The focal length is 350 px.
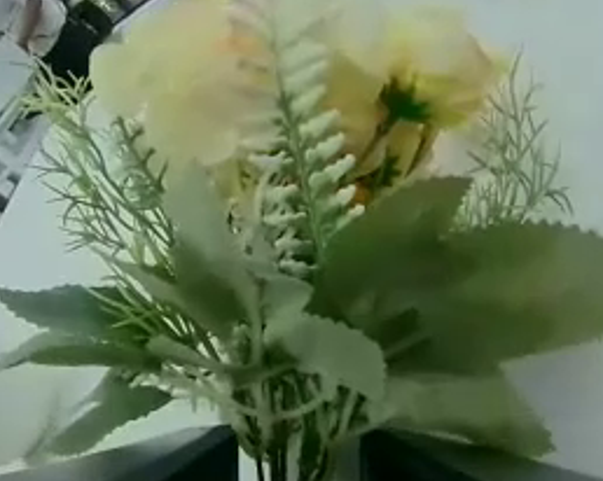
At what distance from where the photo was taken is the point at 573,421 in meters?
0.082

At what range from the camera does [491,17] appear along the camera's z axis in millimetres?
172

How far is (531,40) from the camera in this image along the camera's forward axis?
0.151 metres

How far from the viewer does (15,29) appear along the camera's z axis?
136.7cm

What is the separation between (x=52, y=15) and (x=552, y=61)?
2229 mm

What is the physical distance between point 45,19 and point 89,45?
277mm

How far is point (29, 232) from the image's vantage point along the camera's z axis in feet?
1.161

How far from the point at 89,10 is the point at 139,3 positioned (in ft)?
7.012

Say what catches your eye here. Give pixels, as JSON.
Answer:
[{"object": "leaves", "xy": [534, 288]}, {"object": "flowers", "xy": [314, 183]}]

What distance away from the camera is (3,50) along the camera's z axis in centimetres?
131.9

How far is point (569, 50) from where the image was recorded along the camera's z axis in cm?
13.8

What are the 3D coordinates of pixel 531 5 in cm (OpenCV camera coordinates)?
(13.3, -13.7, 16.3)

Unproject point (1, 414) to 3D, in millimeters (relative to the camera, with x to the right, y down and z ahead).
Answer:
(-225, 129, 198)

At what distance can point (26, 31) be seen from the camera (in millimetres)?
1411
